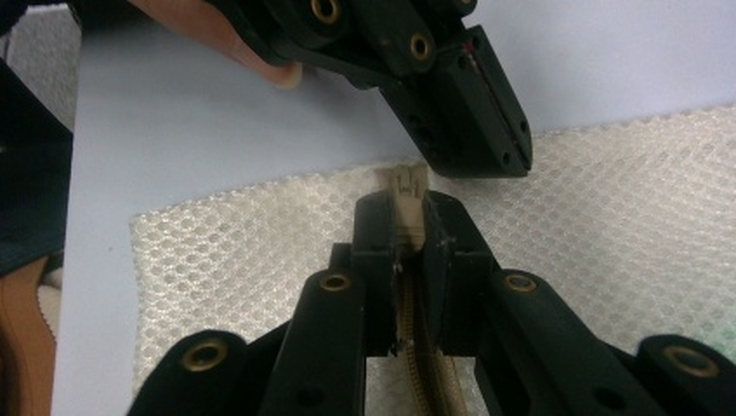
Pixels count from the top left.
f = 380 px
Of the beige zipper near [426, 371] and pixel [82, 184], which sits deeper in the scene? Pixel [82, 184]
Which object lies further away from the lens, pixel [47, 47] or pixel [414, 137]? Pixel [47, 47]
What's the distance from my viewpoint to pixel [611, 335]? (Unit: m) Around 0.103 meters
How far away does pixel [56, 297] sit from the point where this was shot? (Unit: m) Around 0.175 meters
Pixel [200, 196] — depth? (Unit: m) Around 0.122 meters
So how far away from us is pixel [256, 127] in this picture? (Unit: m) Around 0.129 meters
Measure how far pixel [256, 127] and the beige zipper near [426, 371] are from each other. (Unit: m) Around 0.094 meters
